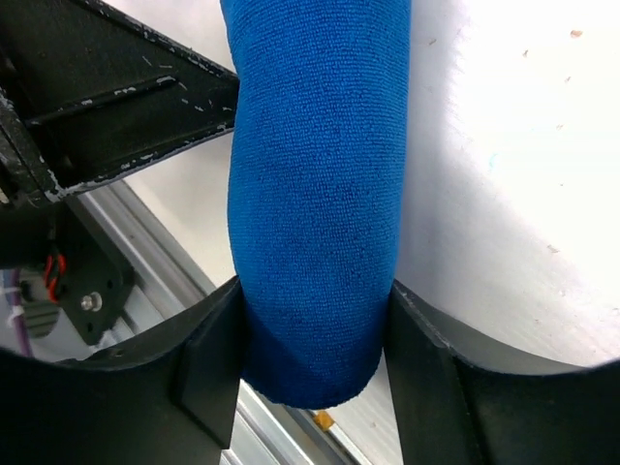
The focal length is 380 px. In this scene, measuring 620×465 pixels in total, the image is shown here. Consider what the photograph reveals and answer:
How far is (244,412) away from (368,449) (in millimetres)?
72

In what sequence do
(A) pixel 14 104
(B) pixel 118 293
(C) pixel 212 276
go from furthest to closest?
(B) pixel 118 293
(C) pixel 212 276
(A) pixel 14 104

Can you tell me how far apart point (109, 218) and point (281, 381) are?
0.20 m

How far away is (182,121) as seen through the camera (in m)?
0.14

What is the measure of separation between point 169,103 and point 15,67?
4.3 cm

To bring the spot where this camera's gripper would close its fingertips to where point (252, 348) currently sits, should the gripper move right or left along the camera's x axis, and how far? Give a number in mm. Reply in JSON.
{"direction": "left", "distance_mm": 20}

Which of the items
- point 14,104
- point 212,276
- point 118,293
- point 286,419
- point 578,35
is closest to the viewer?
point 14,104

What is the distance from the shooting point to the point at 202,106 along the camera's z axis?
5.43 inches

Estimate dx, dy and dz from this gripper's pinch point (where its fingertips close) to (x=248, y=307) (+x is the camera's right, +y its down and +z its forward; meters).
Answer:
(-0.021, 0.004, -0.026)

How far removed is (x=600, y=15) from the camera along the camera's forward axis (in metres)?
0.13

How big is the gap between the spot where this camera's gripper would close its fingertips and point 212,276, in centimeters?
9.2

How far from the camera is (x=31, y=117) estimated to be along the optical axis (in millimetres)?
112

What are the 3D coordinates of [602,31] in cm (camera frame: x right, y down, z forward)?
(9.7, -7.1, 12.8)

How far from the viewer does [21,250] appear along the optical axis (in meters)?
0.25

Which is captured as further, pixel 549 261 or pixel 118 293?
pixel 118 293

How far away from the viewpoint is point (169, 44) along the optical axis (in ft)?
0.41

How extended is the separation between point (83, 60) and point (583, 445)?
0.15m

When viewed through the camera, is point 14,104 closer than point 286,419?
Yes

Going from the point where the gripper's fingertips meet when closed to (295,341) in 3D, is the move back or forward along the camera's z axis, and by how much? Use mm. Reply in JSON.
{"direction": "back", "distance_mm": 32}

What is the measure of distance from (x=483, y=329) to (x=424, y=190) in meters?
0.06

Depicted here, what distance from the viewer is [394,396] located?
0.12 metres

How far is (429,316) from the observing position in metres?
0.10

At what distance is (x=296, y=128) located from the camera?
109 millimetres

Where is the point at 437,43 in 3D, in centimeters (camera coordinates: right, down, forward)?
(4.9, -8.0, 15.4)

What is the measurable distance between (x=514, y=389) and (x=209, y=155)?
20.1 cm

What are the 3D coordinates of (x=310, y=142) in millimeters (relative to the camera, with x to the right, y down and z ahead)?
(-2, -27, 109)

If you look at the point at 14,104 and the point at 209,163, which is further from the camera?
the point at 209,163
